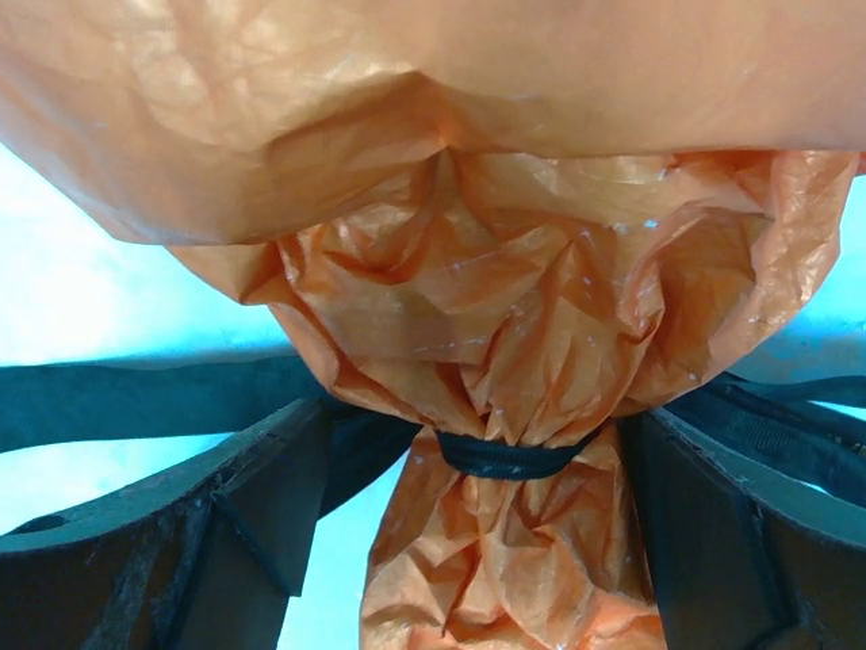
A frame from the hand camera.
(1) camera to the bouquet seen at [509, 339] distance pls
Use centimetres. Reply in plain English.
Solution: Somewhere near 10.8 cm.
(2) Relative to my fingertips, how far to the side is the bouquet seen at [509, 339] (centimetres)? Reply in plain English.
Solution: Best guess: 0.8 cm to the right.
